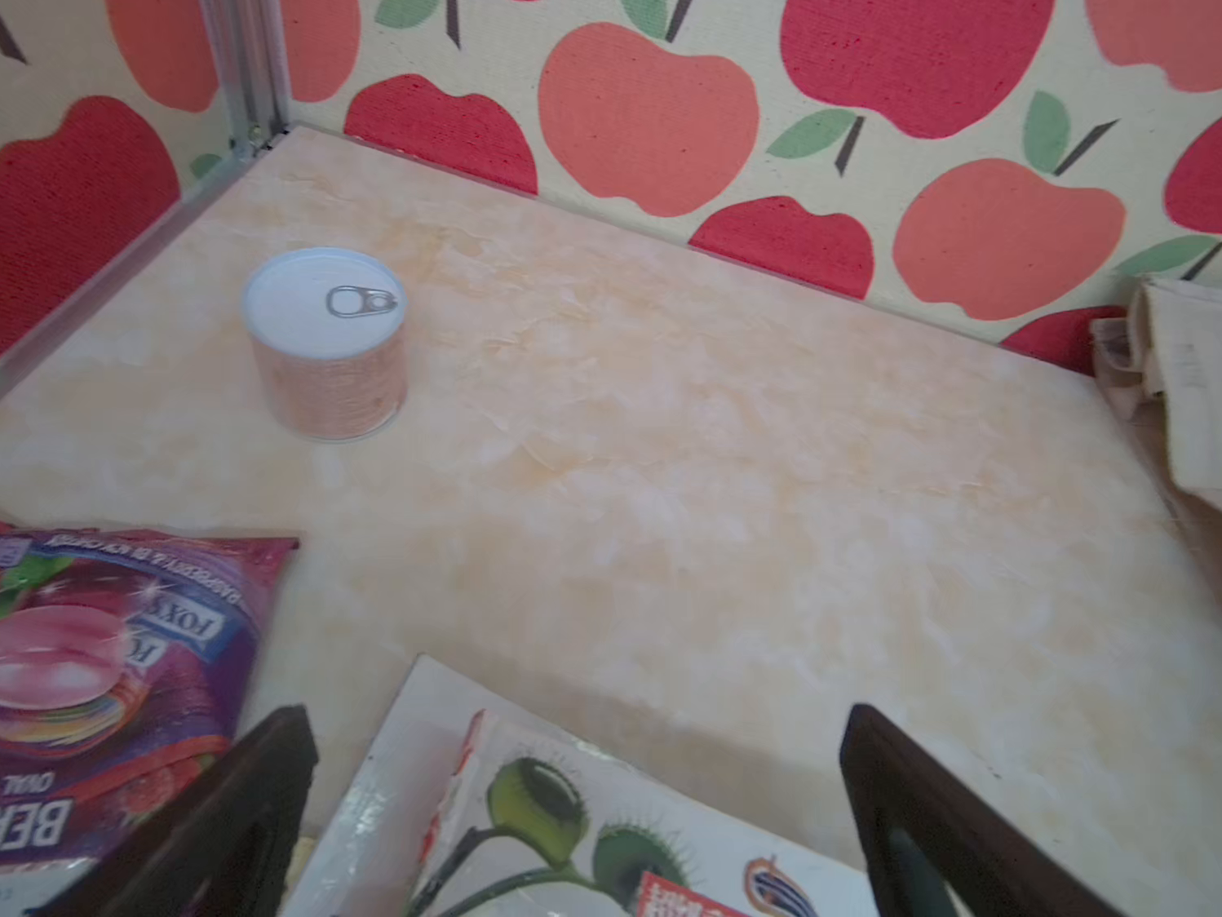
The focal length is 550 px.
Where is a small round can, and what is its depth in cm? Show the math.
Pixel: (322, 296)
Edges: (323, 248), (327, 440)
Apparent size = √((327 - 323)² + (440 - 248)²) = 192 px
True size ≈ 9.5 cm
Depth = focal length · true size / apparent size = 550 · 9.5 / 192 = 27.2 cm
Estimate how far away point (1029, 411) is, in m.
0.465
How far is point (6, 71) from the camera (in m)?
0.295
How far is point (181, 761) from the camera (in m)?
0.183
